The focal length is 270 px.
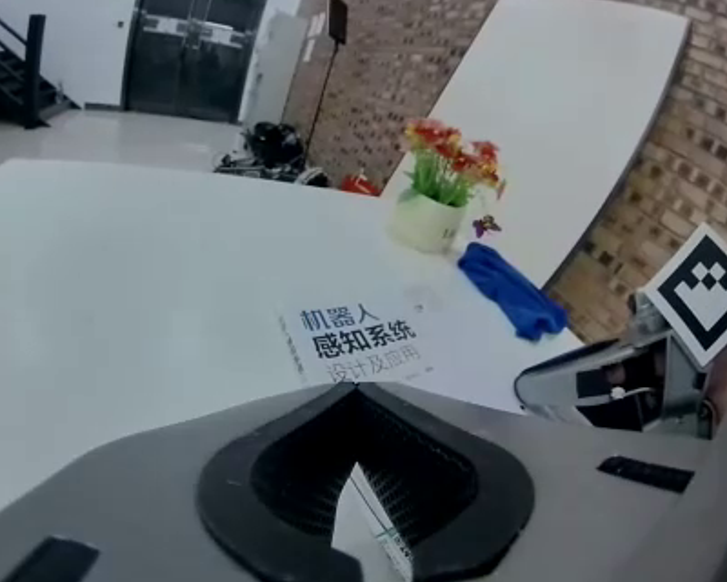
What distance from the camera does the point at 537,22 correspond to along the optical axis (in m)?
0.719

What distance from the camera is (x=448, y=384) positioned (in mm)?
226

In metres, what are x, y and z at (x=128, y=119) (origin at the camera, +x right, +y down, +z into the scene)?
(-3.336, -2.309, 2.629)

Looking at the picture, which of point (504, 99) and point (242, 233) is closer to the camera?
point (242, 233)

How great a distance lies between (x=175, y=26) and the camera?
238.4 centimetres

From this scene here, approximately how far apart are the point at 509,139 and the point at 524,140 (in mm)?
60

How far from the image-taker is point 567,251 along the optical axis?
732 mm

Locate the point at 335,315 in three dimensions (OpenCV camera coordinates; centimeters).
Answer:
(-2.5, 2.2, 24.5)

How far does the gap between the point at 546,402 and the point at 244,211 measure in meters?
0.384

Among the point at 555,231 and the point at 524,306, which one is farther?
the point at 555,231

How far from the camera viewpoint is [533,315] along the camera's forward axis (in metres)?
0.318

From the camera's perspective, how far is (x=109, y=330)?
0.493 ft

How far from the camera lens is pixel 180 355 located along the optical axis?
0.164 metres

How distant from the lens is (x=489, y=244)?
3.048 ft

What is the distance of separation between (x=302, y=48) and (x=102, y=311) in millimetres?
4245

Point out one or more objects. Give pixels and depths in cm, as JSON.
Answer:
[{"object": "book", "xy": [355, 339], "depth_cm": 23.2}]

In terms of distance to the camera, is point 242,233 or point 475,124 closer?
point 242,233

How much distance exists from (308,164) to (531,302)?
2912 millimetres
